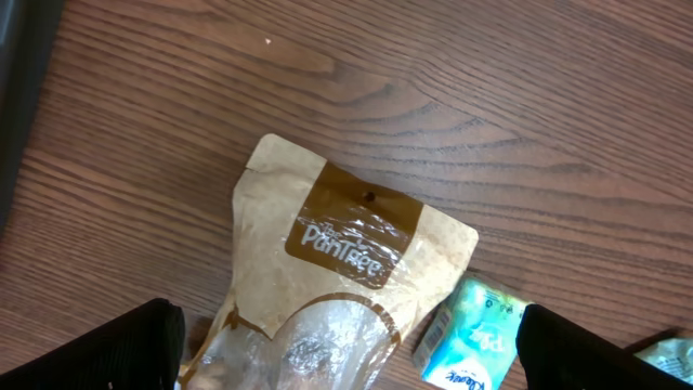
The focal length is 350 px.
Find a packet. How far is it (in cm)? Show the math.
Location: (466, 352)
Opposite edges: (435, 318), (512, 360)
Apparent size = √((512 − 435)² + (360 − 318)²) = 88 px
Real size ≈ 5.5 cm
Depth = focal length × real size / apparent size = 350 × 5.5 / 88 = 21.9 cm
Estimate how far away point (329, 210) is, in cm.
21.2
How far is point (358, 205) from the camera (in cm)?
21.6
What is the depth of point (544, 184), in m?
0.238
